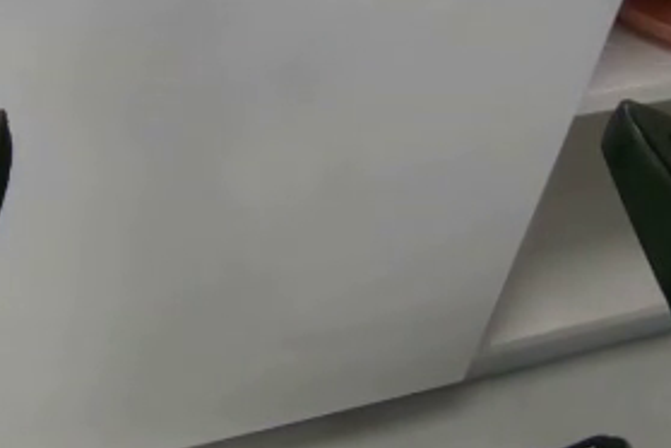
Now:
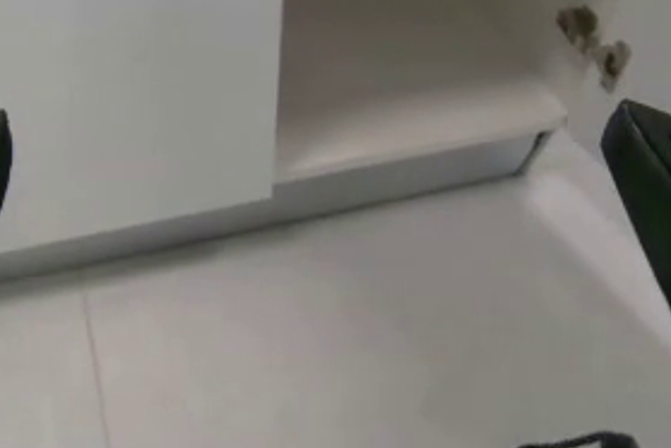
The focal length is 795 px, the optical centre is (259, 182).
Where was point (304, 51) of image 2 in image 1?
hidden
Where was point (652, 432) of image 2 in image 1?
out of view
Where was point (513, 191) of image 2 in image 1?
out of view
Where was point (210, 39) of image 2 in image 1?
[451, 234]
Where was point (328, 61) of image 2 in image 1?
hidden
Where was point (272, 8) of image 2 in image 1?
[535, 197]
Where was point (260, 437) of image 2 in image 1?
out of view
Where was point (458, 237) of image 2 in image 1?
[657, 406]
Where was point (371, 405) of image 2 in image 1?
out of view
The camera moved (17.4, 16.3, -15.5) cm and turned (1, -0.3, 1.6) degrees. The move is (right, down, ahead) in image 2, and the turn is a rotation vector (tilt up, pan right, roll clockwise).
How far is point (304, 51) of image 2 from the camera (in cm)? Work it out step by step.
In image 1: hidden, so can't triangulate
Depth ~ 97.6 cm
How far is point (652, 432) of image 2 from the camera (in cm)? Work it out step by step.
In image 1: out of view, so can't triangulate
Depth ~ 78.2 cm
